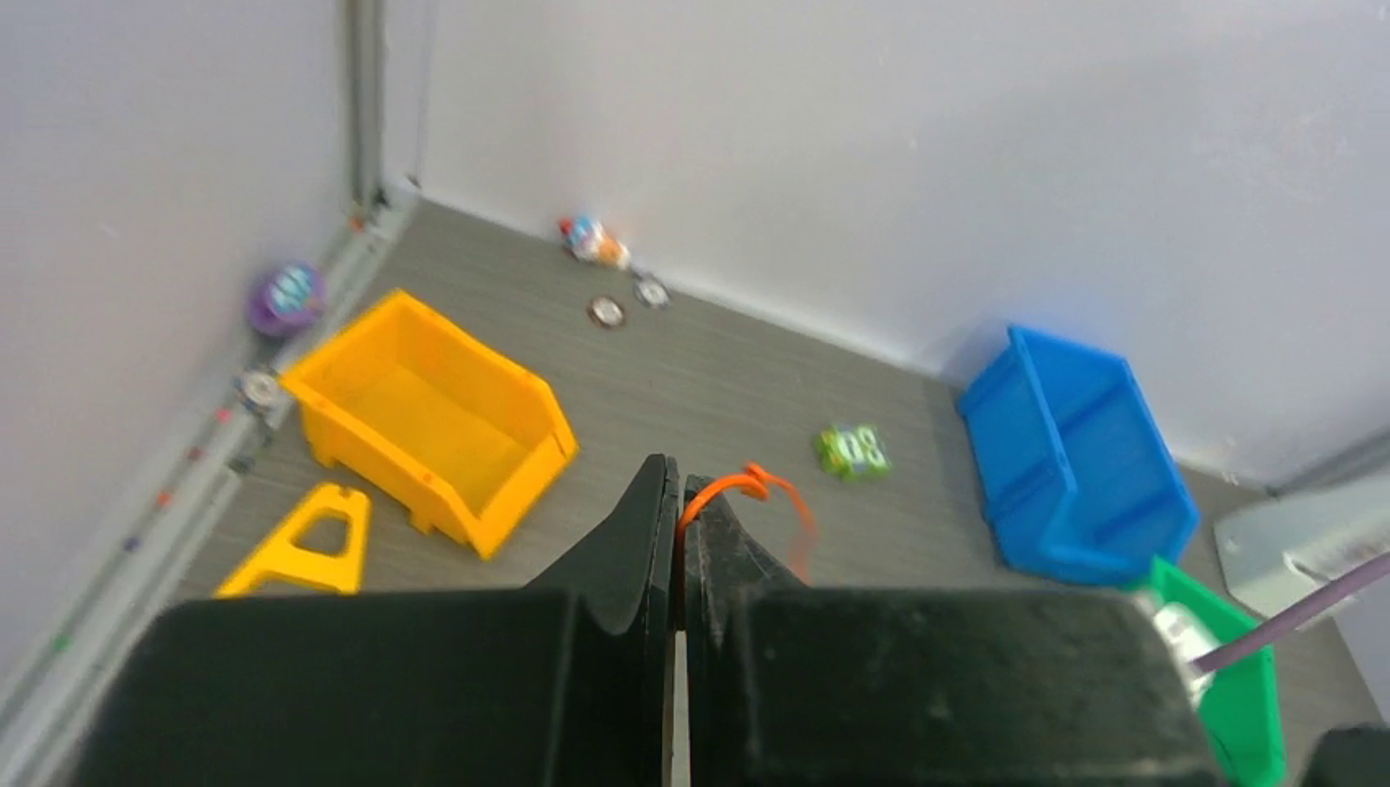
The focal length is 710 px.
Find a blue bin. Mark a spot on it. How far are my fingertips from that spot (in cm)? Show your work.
Where the fingertips would meet: pixel (679, 483), depth ≈ 14.9 cm
Blue bin: pixel (1054, 517), depth ≈ 62.6 cm
Ahead = object depth - fingertip depth = 62.6 - 14.9 = 47.7 cm
Right of the fingertips ≈ 32.3 cm
Down from the fingertips ≈ 9.0 cm
Total distance = √(ahead² + right² + down²) = √(47.7² + 32.3² + 9.0²) = 58.3 cm
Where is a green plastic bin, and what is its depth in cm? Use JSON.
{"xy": [1238, 712], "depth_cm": 58.6}
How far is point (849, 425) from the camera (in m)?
0.732
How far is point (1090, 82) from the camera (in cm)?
58.5
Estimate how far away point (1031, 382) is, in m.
0.691
